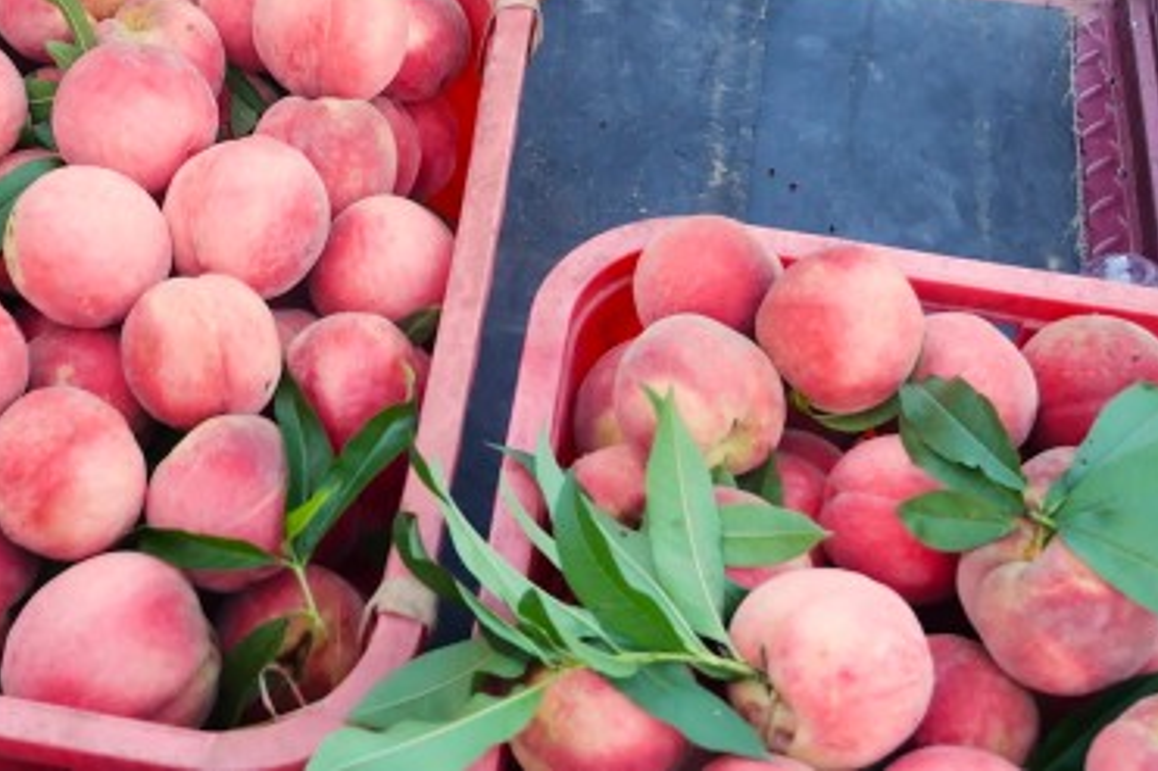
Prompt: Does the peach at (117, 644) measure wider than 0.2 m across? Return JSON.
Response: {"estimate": false}

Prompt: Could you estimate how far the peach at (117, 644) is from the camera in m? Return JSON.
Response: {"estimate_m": 1.030}

